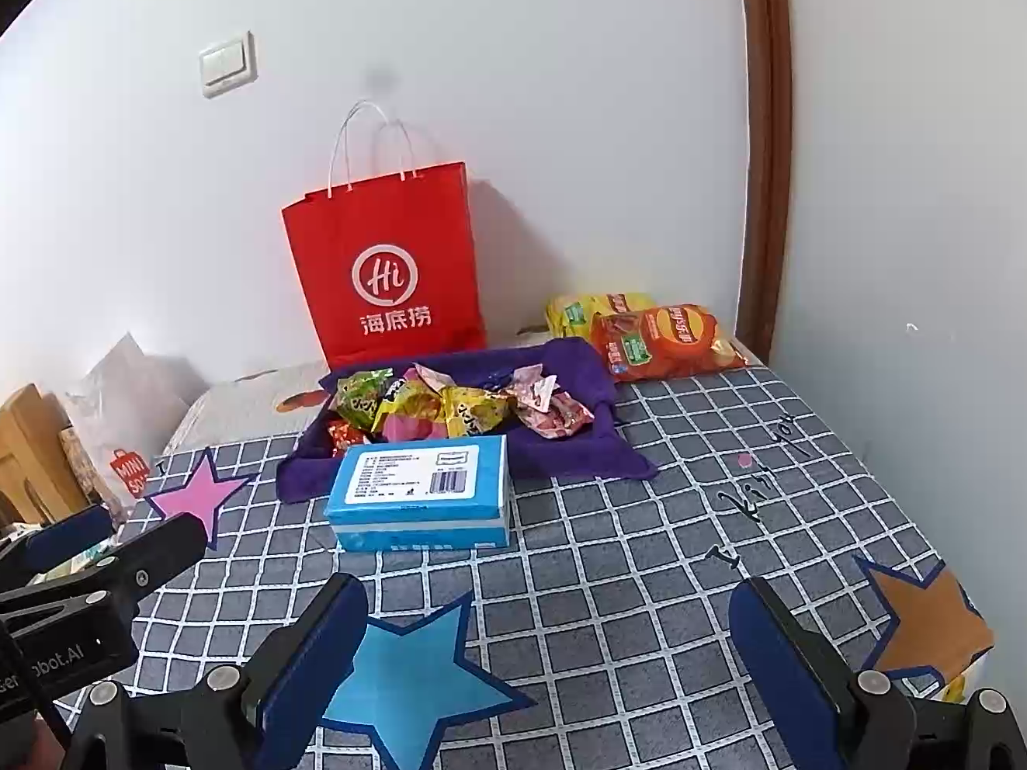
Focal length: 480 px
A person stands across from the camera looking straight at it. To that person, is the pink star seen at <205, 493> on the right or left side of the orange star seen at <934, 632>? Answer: right
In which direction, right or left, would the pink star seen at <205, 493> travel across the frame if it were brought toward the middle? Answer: right
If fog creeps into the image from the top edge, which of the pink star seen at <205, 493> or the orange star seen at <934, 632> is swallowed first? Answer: the pink star
